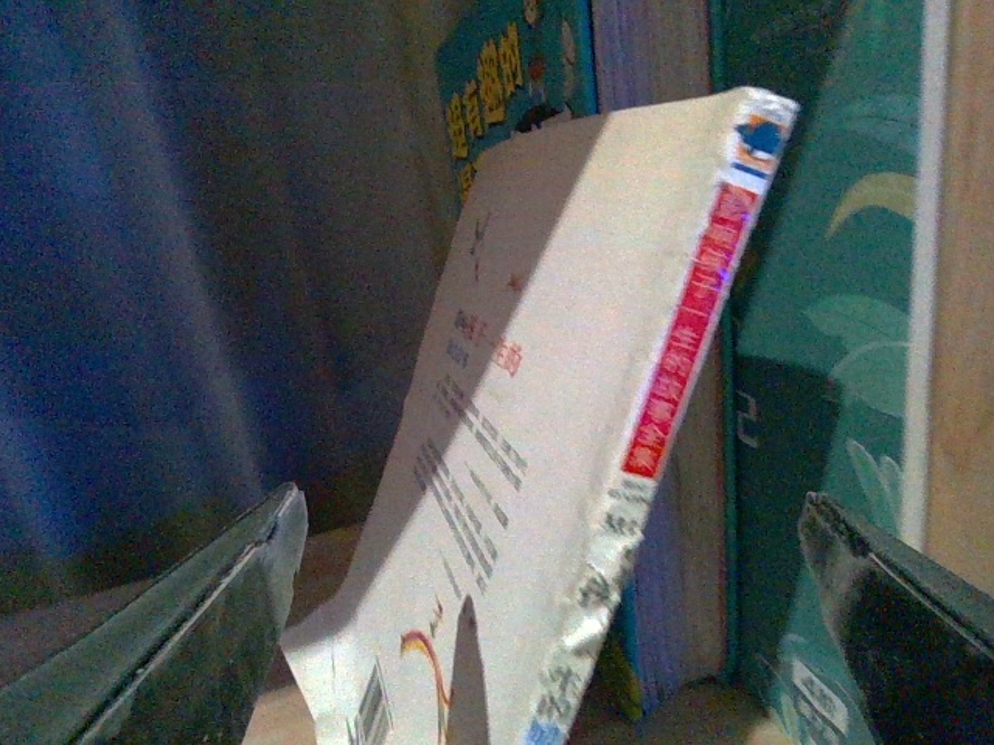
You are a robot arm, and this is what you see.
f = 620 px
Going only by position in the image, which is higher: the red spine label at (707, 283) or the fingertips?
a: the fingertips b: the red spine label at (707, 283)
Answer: b: the red spine label at (707, 283)
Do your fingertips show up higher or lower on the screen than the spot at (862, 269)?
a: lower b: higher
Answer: a: lower
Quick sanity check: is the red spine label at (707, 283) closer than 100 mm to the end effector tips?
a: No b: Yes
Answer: b: Yes
